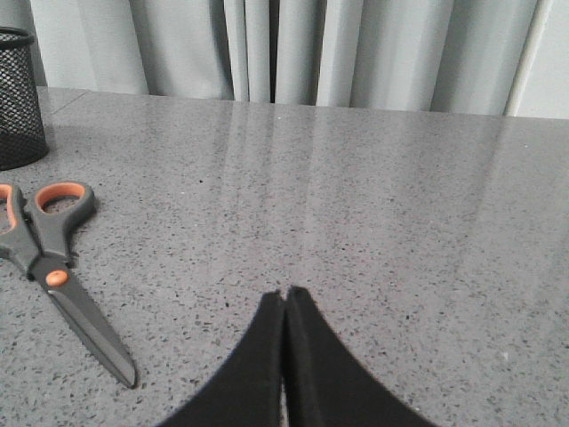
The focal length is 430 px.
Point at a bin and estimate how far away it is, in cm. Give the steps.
Location: (17, 97)
Endpoints: (24, 30), (24, 165)
Apparent size = 165 - 30 = 135 px
Physical size ~ 11.3 cm
Distance = focal length * physical size / apparent size = 430 * 11.3 / 135 = 36.0 cm
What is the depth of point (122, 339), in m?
0.20
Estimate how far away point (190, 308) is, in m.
0.22
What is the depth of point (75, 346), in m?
0.20
